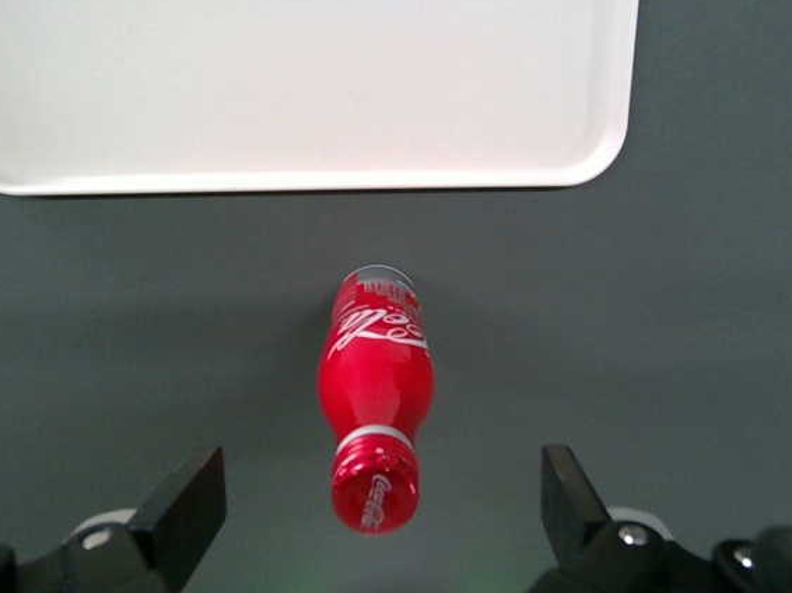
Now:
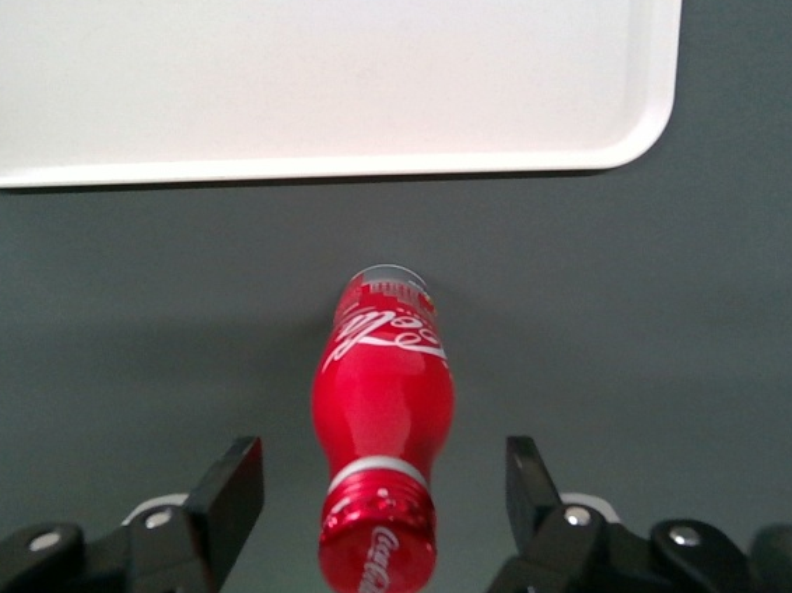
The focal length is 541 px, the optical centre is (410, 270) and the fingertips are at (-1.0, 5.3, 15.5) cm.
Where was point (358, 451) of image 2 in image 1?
[359, 421]
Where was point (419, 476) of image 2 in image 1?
[406, 439]
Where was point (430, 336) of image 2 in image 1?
[415, 330]
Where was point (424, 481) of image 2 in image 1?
[410, 443]
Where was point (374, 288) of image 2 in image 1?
[367, 288]
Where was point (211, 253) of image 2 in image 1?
[222, 253]
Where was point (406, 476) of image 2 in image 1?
[396, 439]
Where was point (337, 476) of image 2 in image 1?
[344, 439]
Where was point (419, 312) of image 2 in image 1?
[406, 309]
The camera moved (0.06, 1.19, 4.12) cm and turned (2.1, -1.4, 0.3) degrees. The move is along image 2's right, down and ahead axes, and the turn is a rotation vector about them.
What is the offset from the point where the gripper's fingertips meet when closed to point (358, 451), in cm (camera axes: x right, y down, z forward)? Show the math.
Match in image 1: (359, 421)
Lens distortion: small, but the shift is too small to rely on once the turn is undone
Depth by eye ≈ 14.9 cm
Right of the camera = (x − centre x) × depth ÷ focal length = (358 − 410) × 14.9 ÷ 541 = -1.4 cm
Down from the camera = (y − centre y) × depth ÷ focal length = (451 − 270) × 14.9 ÷ 541 = 5.0 cm
From the fingertips = (right, down, depth) − fingertips = (-1.4, 5.0, 14.9) − (-1.0, 5.3, 15.5) = (-0.4, -0.3, -0.6) cm
Between the fingers? yes
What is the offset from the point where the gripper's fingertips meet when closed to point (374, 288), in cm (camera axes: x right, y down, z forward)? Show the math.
Match in image 1: (367, 288)
Lens distortion: small
With the camera's turn undone = (367, 288) rotated by (-2.1, 1.4, -0.3) degrees = (380, 308)
Disparity in y = 308 − 288 = 20 px
Pixels from centre = 308 − 270 = 38 px
Depth = (focal length × move down − pixels from centre × move ahead) ÷ disparity = (541 × 1.19 − 38 × 4.12) ÷ 20 = (643.79 − 156.56) ÷ 20 = 487.23 ÷ 20 = 24.4 cm
Right of the camera = (x − centre x) × depth ÷ focal length = (374 − 410) × 24.4 ÷ 541 = -1.6 cm
Down from the camera = (y − centre y) × depth ÷ focal length = (288 − 270) × 24.4 ÷ 541 = 0.8 cm
From the fingertips = (right, down, depth) − fingertips = (-1.6, 0.8, 24.4) − (-1.0, 5.3, 15.5) = (-0.6, -4.5, 8.9) cm
Between the fingers? no
